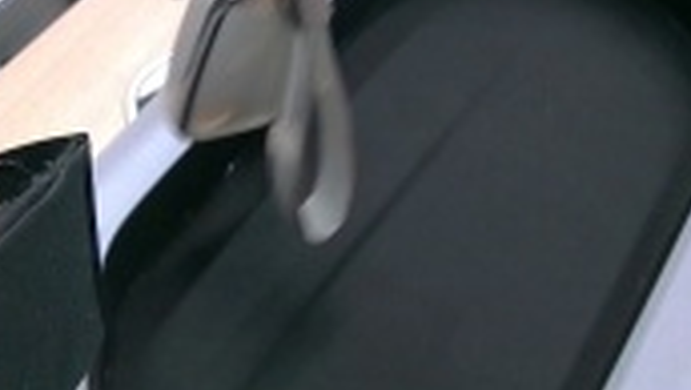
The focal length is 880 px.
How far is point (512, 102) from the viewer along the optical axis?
1.147 ft

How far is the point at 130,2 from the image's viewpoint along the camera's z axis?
41.1 centimetres

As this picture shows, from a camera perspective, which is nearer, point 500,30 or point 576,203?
point 576,203

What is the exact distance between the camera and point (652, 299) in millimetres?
304

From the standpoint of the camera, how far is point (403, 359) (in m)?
0.290

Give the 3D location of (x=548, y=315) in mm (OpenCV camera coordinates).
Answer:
(69, 41, 299)

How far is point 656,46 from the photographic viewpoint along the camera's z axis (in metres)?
0.366

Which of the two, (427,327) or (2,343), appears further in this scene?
(427,327)

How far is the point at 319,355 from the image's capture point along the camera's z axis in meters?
0.291

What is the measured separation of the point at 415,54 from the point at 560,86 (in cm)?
6.1

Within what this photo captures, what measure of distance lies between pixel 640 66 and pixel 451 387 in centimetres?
16.4

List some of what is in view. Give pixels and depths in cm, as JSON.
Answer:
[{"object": "black oval tray", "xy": [435, 327], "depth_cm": 29.6}]

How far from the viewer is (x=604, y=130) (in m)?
0.342

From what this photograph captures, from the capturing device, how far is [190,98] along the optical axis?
203 mm

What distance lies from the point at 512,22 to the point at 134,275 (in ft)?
0.633

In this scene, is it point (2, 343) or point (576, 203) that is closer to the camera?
point (2, 343)

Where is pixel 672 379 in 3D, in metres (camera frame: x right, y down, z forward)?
(0.107, 0.060, 0.287)

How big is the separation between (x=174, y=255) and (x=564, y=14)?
198 mm
